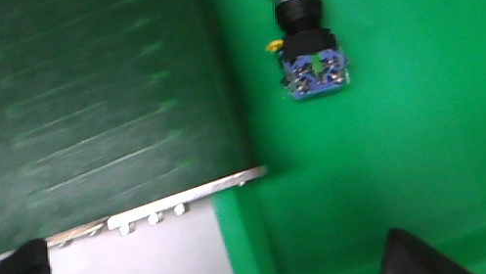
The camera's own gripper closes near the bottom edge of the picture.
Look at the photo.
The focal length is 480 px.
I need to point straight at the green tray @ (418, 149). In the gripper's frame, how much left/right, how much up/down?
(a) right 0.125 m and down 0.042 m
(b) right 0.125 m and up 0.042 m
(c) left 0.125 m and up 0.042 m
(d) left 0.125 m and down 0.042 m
(a) right 0.125 m and down 0.042 m

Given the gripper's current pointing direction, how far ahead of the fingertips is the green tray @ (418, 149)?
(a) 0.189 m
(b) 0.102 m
(a) 0.189 m

